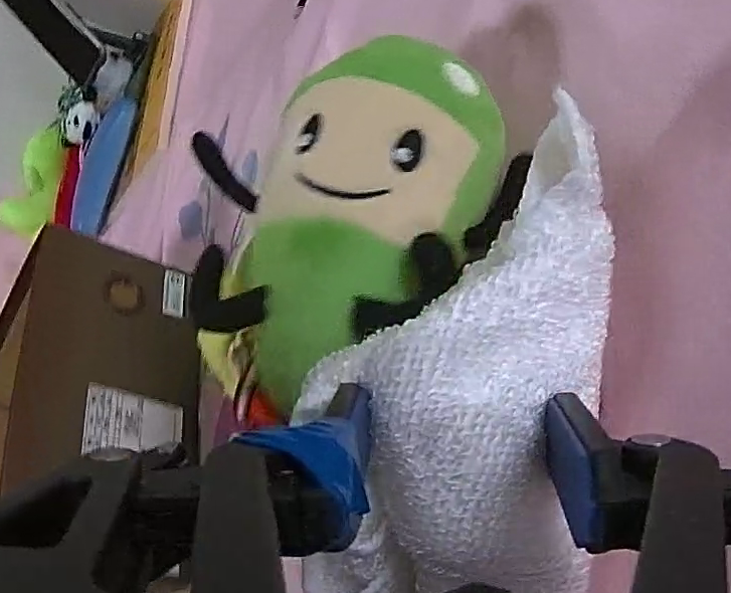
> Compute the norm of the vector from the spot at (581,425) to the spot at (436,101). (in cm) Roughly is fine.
Approximately 14 cm
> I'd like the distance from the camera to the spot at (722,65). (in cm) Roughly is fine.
Approximately 19 cm
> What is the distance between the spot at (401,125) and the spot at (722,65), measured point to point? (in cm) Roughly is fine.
Approximately 10 cm
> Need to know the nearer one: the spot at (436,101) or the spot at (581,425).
The spot at (581,425)
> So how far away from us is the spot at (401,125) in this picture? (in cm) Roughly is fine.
Approximately 23 cm
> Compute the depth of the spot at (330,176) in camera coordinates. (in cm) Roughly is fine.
Approximately 23 cm
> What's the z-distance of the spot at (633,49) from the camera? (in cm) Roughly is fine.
Approximately 22 cm
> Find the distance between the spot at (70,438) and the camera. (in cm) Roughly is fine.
Approximately 38 cm
